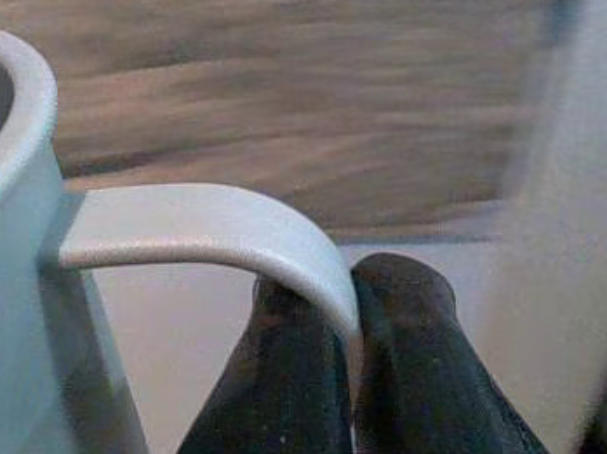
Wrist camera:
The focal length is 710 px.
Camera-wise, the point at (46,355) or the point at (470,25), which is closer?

the point at (46,355)

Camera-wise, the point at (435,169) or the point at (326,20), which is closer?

the point at (326,20)

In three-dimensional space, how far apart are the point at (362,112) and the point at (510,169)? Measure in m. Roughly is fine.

roughly 0.10 meters

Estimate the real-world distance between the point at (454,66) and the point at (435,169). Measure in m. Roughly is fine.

roughly 0.07 meters

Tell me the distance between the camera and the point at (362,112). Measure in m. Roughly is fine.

roughly 0.38 meters

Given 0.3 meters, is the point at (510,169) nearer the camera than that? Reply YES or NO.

NO

